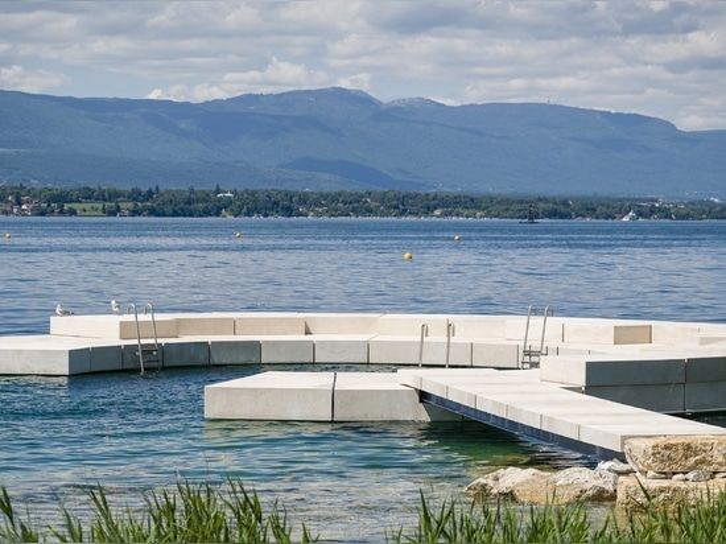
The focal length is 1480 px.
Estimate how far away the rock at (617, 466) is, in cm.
1357.0
